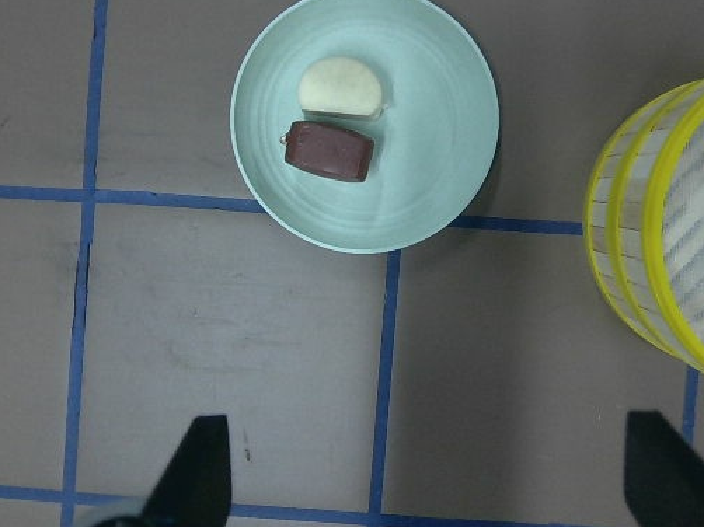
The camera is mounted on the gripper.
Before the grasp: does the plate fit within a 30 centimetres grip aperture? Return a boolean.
True
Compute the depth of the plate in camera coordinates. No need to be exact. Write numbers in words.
Fifty-one centimetres
